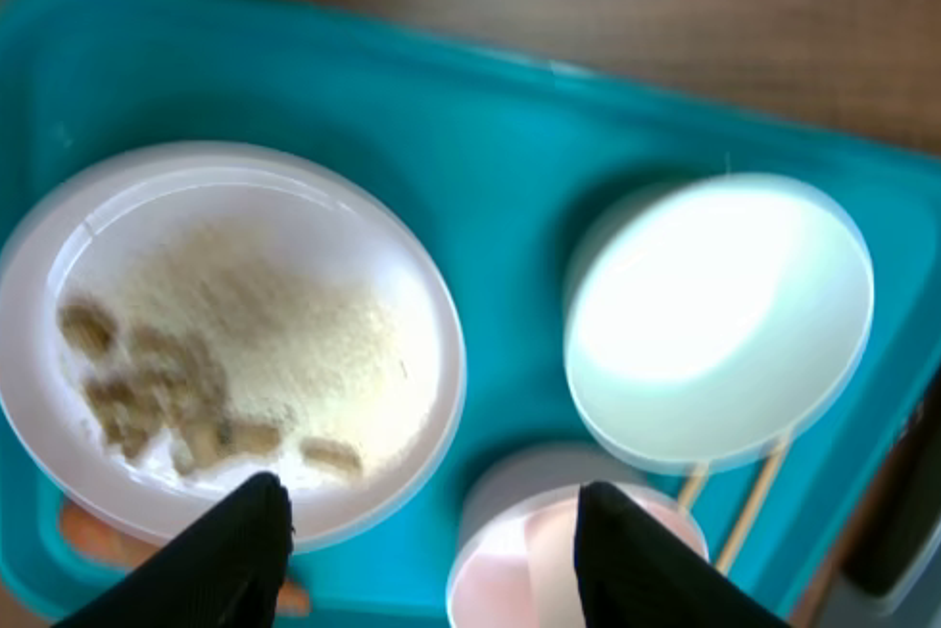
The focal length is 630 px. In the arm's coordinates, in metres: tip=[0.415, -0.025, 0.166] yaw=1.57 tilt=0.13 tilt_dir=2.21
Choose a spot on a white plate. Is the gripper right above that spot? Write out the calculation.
White plate: at (169, 187)
Where the gripper would land: (392, 221)
Gap right in the picture ≈ -0.083 m
Gap up in the picture ≈ 0.013 m
Picture right, in the arm's axes = (cos(yaw), sin(yaw)) = (cos(1.57), sin(1.57)) = (0.001, 1.000)
Picture up, in the arm's axes = (-sin(yaw), cos(yaw)) = (-1.000, 0.001)
Move = gap right × picture right + gap up × picture up = -0.083 × (0.001, 1.000) + 0.013 × (-1.000, 0.001) = (-0.013, -0.083) m
New position = tip + move = (0.415, -0.025) + (-0.013, -0.083) = (0.402, -0.108) m
Distance to move = √((-0.013)² + (-0.083)²) = 0.084 m
Lined up (within 0.02 m)? 0.084 ≥ 0.02, so no
